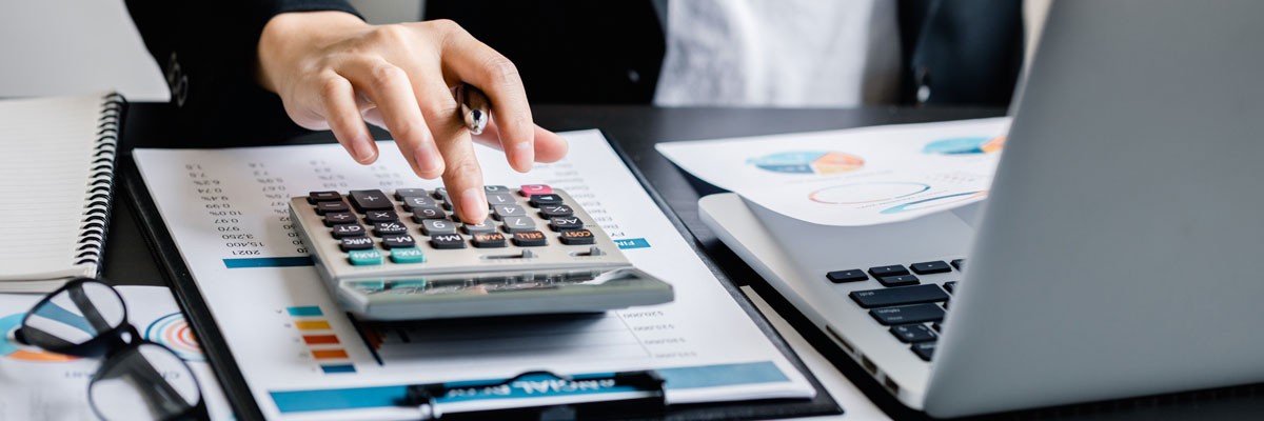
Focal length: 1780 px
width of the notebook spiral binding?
Roughly 1.2cm
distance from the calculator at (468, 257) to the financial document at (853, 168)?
Roughly 30.8cm
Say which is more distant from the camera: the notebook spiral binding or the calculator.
The notebook spiral binding
